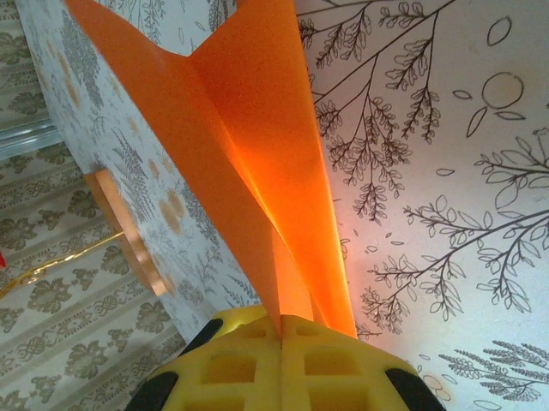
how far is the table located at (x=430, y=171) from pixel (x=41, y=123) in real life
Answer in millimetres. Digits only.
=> 814
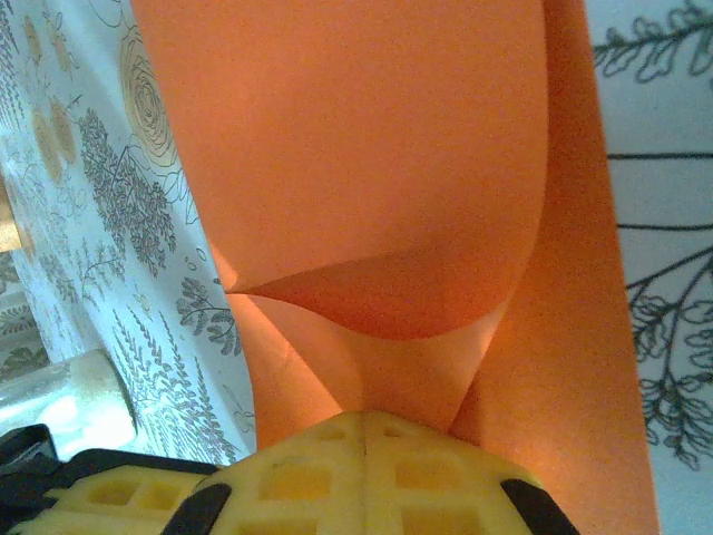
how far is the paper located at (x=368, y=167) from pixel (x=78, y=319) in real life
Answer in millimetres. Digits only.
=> 310
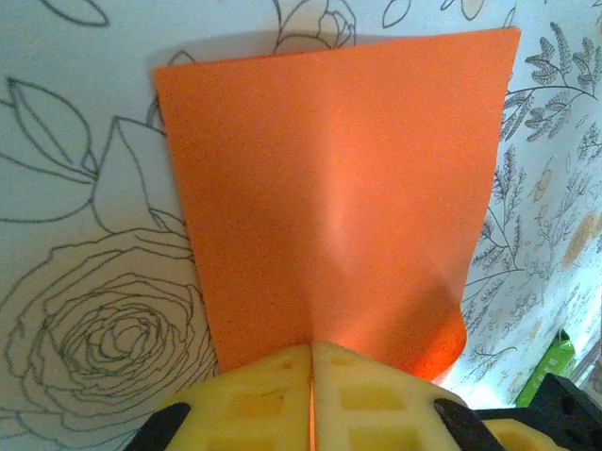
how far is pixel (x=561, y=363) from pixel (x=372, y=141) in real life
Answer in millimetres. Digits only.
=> 317
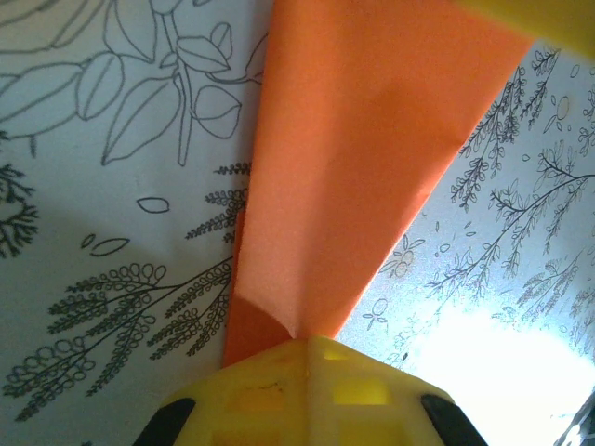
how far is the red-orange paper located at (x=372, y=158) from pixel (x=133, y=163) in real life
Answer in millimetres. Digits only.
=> 51
